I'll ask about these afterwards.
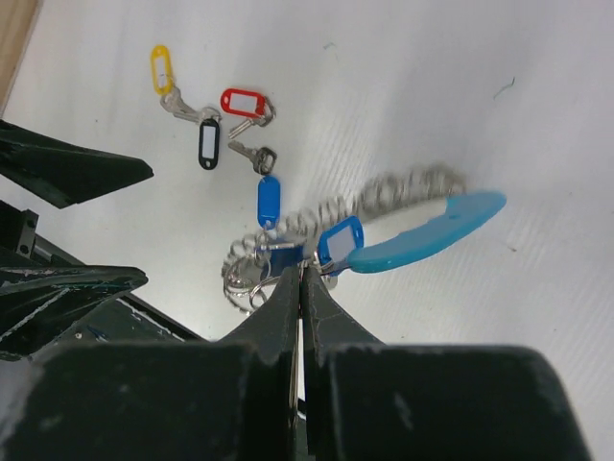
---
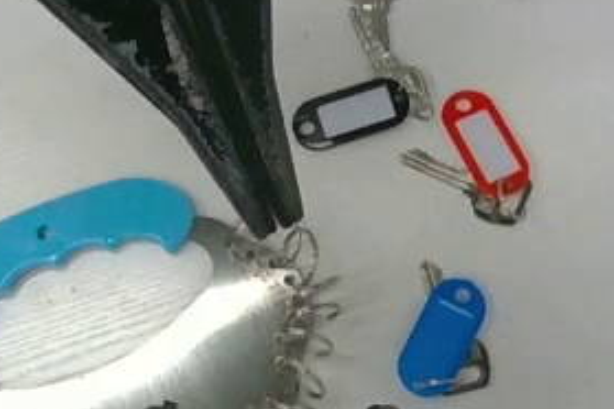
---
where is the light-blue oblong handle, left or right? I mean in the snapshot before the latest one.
right
